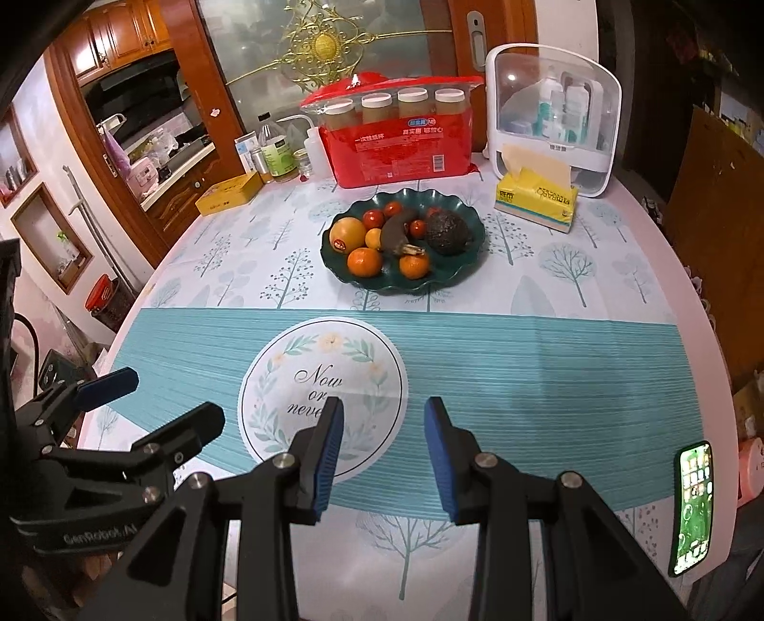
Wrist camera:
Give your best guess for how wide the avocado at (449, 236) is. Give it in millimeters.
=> About 63 millimeters.
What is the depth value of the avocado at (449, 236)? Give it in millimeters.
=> About 350 millimeters from the camera.
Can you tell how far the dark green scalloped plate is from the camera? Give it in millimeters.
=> It's 375 millimeters away.
